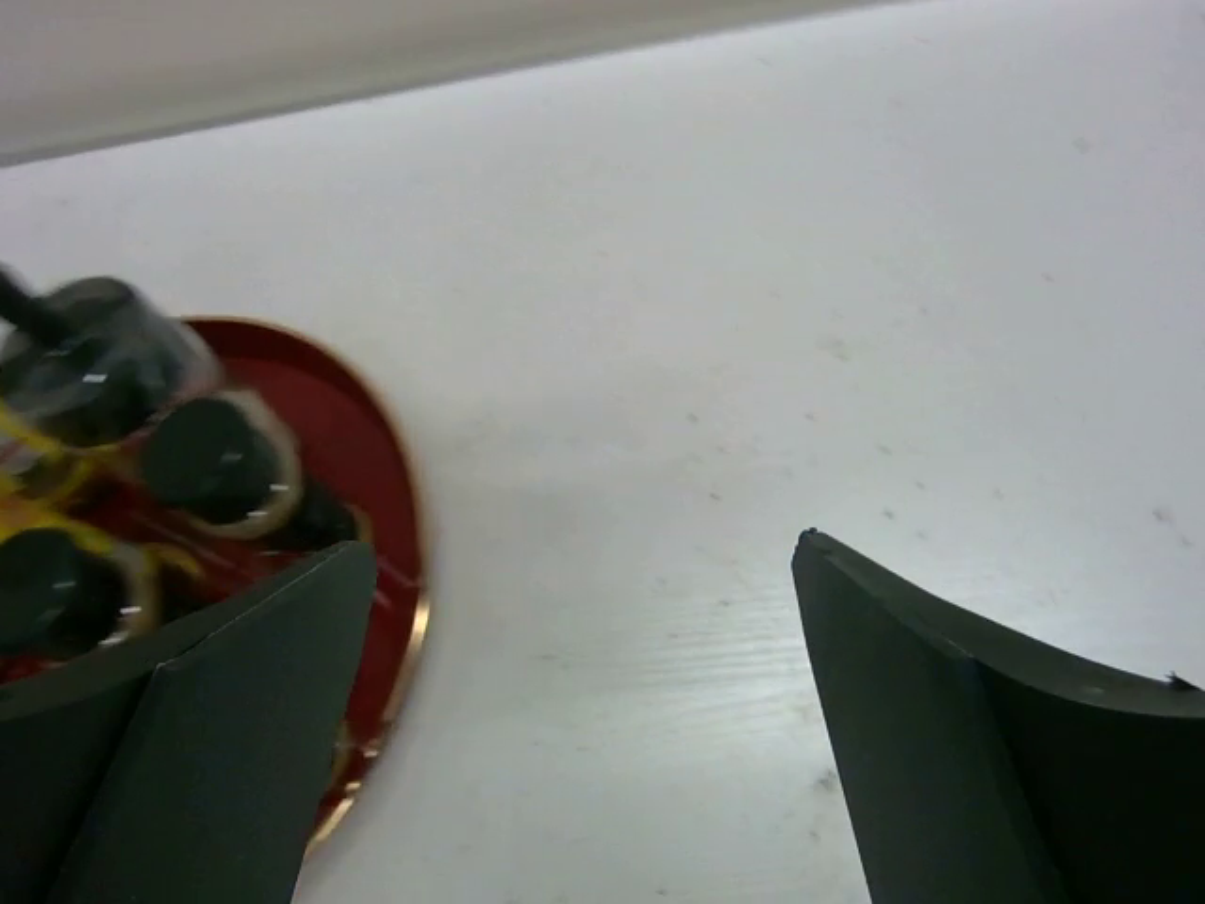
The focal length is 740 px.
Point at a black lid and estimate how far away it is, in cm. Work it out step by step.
Pixel: (208, 462)
Edge pixels: (164, 421), (252, 509)
Apparent size = sqrt((252 - 164)^2 + (509 - 421)^2) = 124 px
Real size: about 4.1 cm
Depth = focal length * real size / apparent size = 740 * 4.1 / 124 = 24.5 cm
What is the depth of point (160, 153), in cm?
48.8
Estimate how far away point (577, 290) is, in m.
0.38
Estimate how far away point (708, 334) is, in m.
0.36
